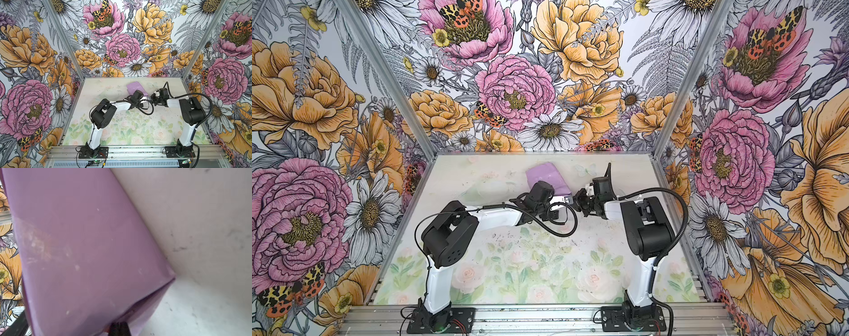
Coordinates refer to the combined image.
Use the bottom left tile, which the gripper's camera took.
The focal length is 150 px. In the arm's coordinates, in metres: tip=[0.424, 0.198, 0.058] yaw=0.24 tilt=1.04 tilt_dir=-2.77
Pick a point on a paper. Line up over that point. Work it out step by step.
Paper: pixel (71, 219)
Where the gripper would land: (117, 331)
Error right in the picture: about -0.043 m
Error up in the picture: about 0.057 m
Picture right, in the arm's axes = (cos(yaw), sin(yaw)) = (cos(0.24), sin(0.24)) = (0.971, 0.238)
Picture up, in the arm's axes = (-sin(yaw), cos(yaw)) = (-0.238, 0.971)
Move = error right * picture right + error up * picture up = -0.043 * (0.971, 0.238) + 0.057 * (-0.238, 0.971) = (-0.055, 0.045) m
Target = tip + move = (0.424, 0.198) + (-0.055, 0.045) = (0.369, 0.243) m
Length of the move = sqrt((-0.055)^2 + 0.045^2) = 0.071 m
Lined up before the move (within 0.02 m)? 0.071 >= 0.02, so no
